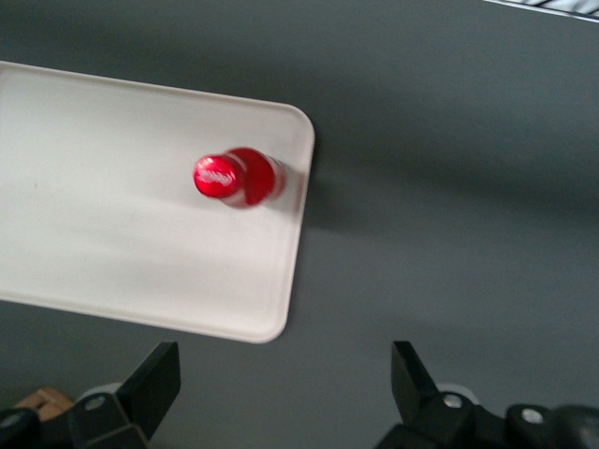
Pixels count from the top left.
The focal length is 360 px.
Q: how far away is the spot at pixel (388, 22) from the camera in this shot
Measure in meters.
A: around 0.379m
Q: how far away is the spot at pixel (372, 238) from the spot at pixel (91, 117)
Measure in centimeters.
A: around 34.2cm
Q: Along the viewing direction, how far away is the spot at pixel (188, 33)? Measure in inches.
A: around 15.2in
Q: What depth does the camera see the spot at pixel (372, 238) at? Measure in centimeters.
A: around 40.5cm
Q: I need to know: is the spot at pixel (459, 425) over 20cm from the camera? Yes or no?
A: no
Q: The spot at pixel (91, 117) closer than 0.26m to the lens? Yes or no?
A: no
